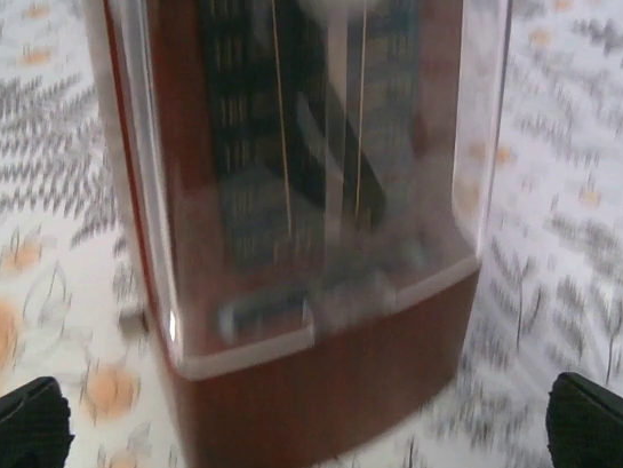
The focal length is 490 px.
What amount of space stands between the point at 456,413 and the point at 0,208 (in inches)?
7.92

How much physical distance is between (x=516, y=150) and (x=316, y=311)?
184 millimetres

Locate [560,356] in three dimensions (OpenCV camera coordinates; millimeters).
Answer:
(88, 43, 175)

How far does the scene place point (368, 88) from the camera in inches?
3.60

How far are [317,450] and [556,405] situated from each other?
0.073 metres

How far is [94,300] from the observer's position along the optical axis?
182 millimetres

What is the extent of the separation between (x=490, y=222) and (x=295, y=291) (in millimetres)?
140

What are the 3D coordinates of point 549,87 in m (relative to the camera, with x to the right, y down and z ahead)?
(0.137, -0.085, 0.285)

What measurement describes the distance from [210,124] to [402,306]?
0.061m

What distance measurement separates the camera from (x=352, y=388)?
5.01 inches

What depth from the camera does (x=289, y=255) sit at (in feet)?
0.326

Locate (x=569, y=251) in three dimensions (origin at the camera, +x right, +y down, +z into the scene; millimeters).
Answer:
(108, 7, 206)

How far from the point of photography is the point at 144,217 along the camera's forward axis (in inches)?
3.48

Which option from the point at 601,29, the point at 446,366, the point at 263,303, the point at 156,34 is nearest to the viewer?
the point at 156,34

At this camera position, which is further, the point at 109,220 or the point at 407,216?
the point at 109,220

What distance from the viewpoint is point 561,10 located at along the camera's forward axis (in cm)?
34.8

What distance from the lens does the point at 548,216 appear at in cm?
21.9

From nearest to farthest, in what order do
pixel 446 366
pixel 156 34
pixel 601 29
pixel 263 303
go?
1. pixel 156 34
2. pixel 263 303
3. pixel 446 366
4. pixel 601 29

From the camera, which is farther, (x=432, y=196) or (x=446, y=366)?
(x=446, y=366)

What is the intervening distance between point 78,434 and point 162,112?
12.0 cm

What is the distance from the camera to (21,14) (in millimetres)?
317

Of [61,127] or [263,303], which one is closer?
[263,303]

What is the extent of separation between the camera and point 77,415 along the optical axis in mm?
155
